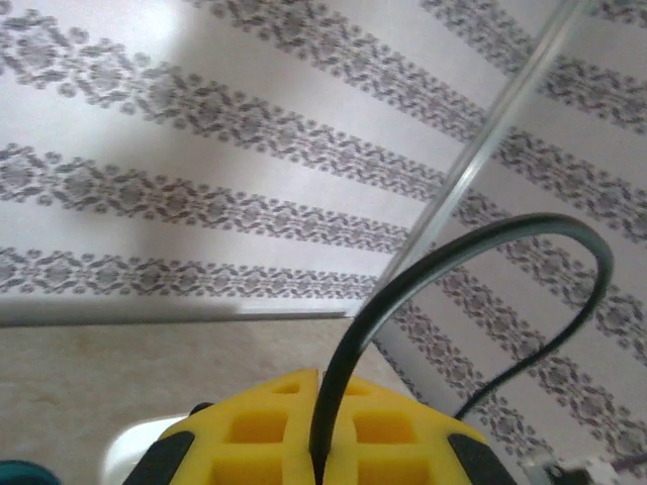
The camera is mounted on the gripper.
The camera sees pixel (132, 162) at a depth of forty-eight centimetres.
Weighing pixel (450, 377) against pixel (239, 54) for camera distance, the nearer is pixel (239, 54).
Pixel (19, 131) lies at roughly forty-one centimetres from the camera.
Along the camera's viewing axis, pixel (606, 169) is sixty-two centimetres out.
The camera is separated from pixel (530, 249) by seventy centimetres.
